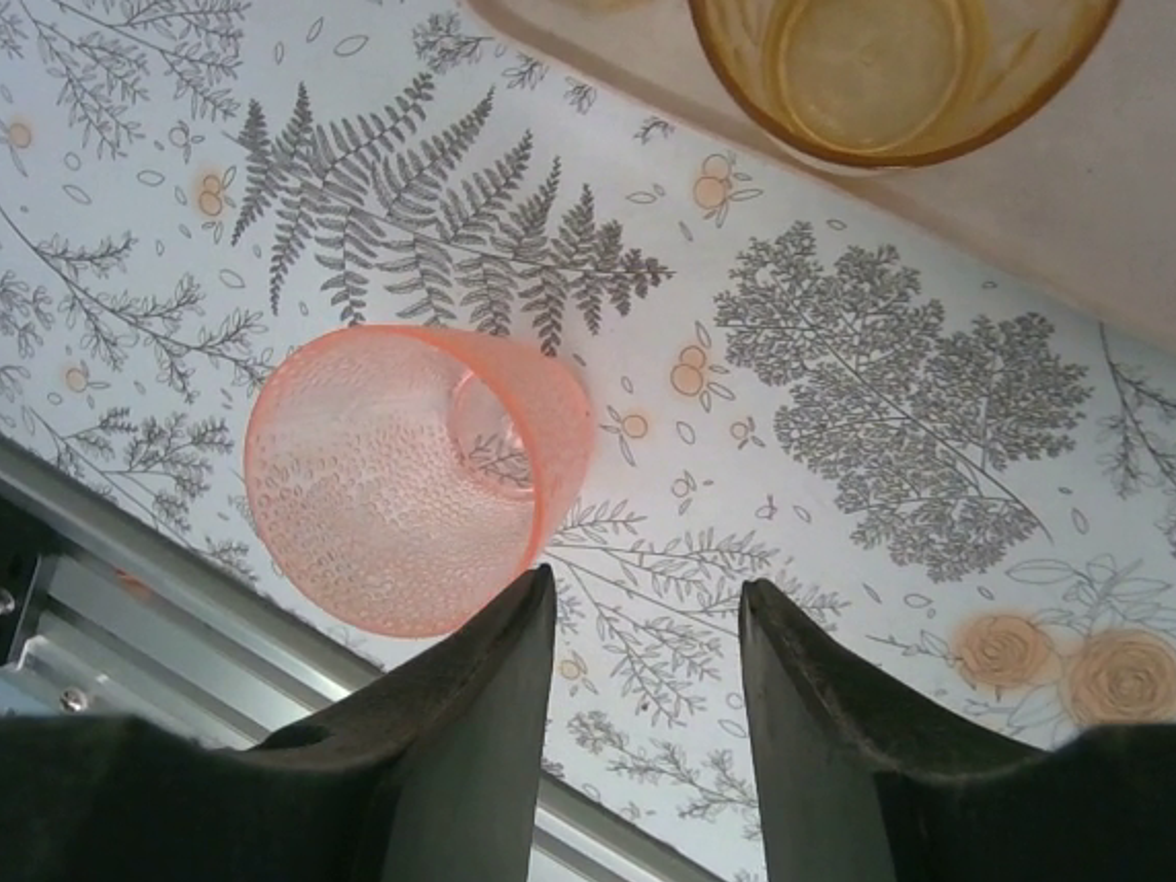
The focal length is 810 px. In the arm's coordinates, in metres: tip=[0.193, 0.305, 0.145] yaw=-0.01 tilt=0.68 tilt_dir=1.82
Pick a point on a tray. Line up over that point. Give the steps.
Tray: pixel (1148, 196)
Where the gripper would land: (730, 466)
Offset right in the picture: about 0.120 m
Offset up in the picture: about 0.085 m
Picture right, in the arm's axes = (cos(yaw), sin(yaw)) = (cos(-0.01), sin(-0.01)) = (1.000, -0.010)
Picture up, in the arm's axes = (-sin(yaw), cos(yaw)) = (0.010, 1.000)
Move = offset right * picture right + offset up * picture up = 0.120 * (1.000, -0.010) + 0.085 * (0.010, 1.000) = (0.121, 0.084) m
Goal = tip + move = (0.193, 0.305) + (0.121, 0.084) = (0.314, 0.389) m
Distance to move = sqrt(0.121^2 + 0.084^2) = 0.147 m
Lined up before the move (within 0.02 m)? 0.147 >= 0.02, so no
